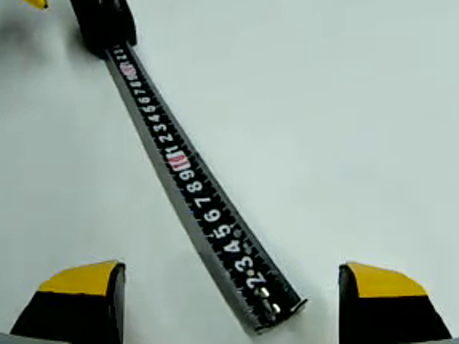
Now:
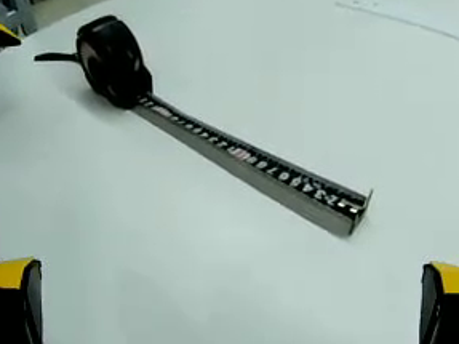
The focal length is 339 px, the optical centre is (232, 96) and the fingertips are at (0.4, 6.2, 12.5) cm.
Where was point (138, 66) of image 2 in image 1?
[119, 6]
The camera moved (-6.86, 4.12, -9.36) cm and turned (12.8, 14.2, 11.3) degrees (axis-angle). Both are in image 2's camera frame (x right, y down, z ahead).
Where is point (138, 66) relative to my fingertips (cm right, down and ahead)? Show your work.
Same point in image 1: (119, 6)
Lens distortion: large, but it has little effect on this depth
Without the rotation = (119, 6) rotated by (-12.8, -14.2, -11.3) degrees = (10, 112)
Shift in x = 10 - 138 = -128 px
Pixels from centre = 10 - 232 = -222 px
Depth = (focal length * move right - pixels from centre * move ahead) / shift = (339 * (-6.86) - (-222) * (-9.36)) / (-128) = (-2325.54 - 2077.92) / (-128) = -4403.46 / (-128) = 34.4 cm
Right of the camera ≈ -9.9 cm
Down from the camera ≈ -3.2 cm
From the fingertips = (right, down, depth) - fingertips = (-9.9, -3.2, 34.4) - (0.4, 6.2, 12.5) = (-10.3, -9.4, 21.9) cm
If I closed now, would that point be between the fingertips? no
